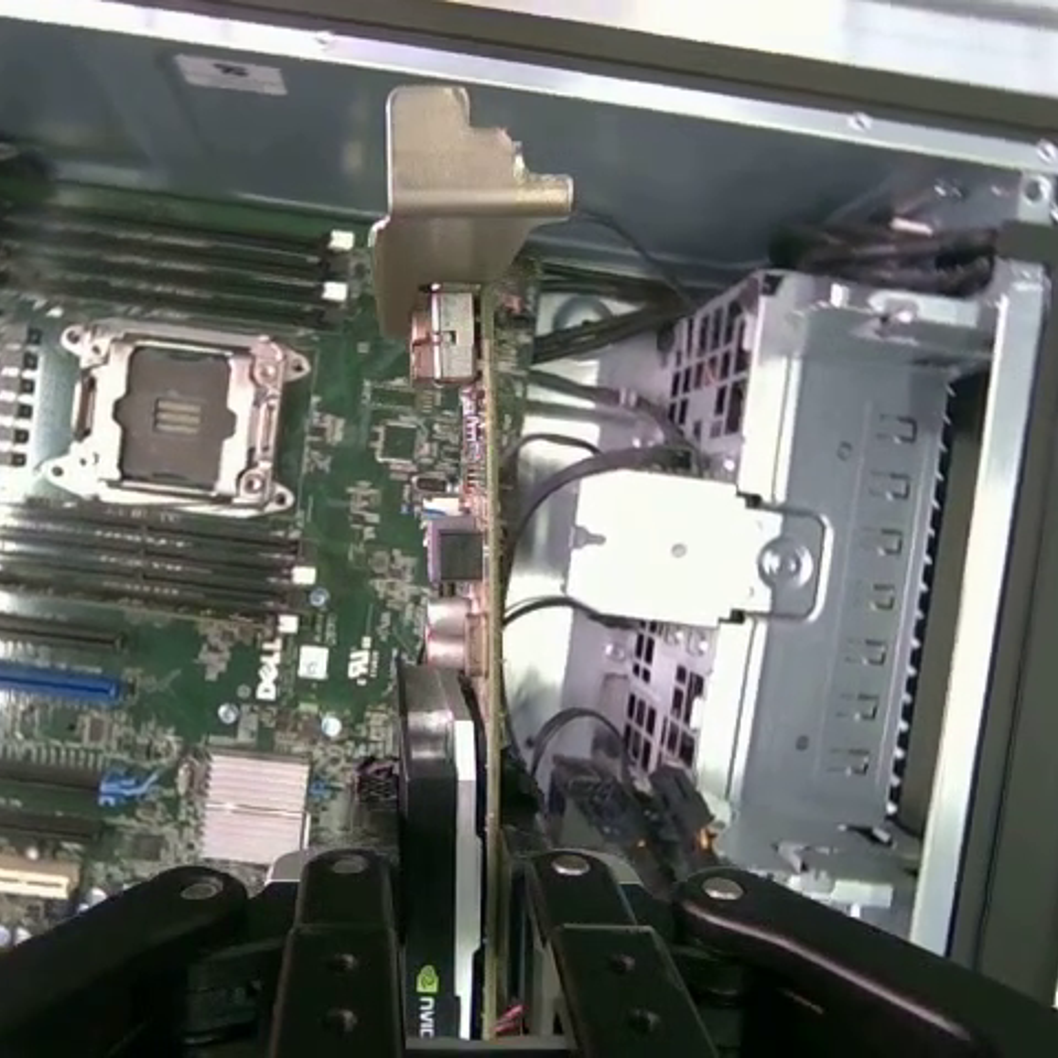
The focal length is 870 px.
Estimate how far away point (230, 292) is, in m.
0.358
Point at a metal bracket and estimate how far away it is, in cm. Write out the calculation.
Location: (702, 556)
Edges: (580, 536), (820, 570)
Size in the image = √((820 − 580)² + (570 − 536)²) = 242 px
Physical size ≈ 8.3 cm
Depth = focal length × physical size ÷ size in the image = 870 × 8.3 ÷ 242 = 29.8 cm
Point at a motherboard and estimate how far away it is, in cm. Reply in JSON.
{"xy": [144, 505], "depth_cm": 36.0}
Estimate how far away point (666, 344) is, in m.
0.380
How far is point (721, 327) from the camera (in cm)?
32.4
